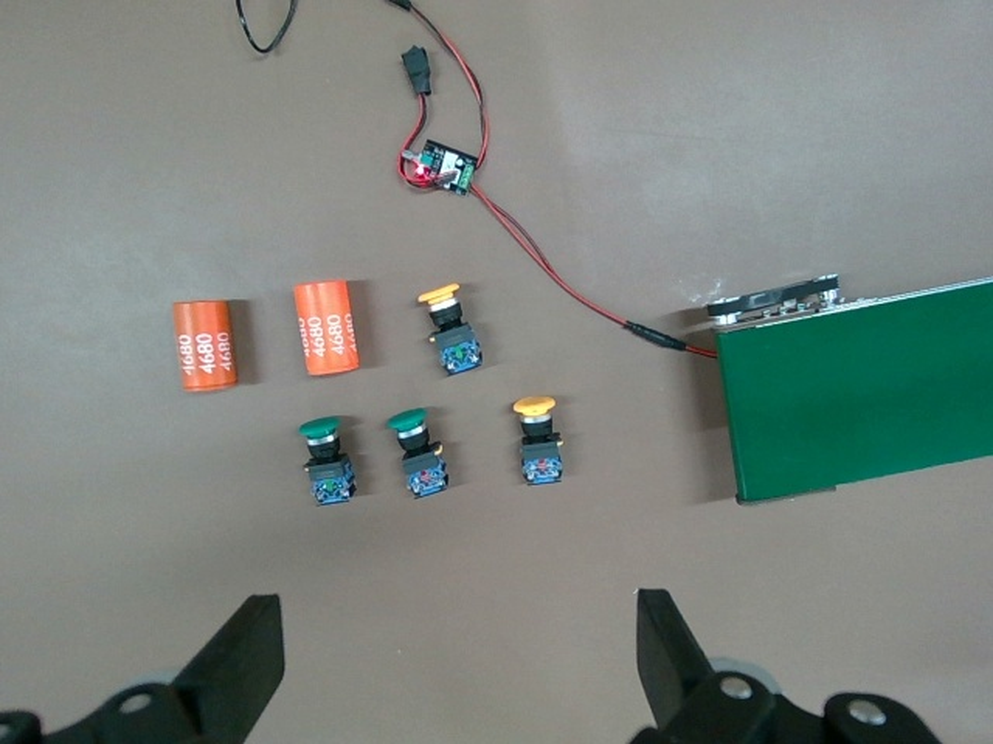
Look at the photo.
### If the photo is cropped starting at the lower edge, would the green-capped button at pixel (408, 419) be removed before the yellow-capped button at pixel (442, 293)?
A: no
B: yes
B

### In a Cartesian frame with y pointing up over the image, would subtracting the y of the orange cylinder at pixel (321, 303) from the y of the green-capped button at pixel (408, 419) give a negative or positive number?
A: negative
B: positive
A

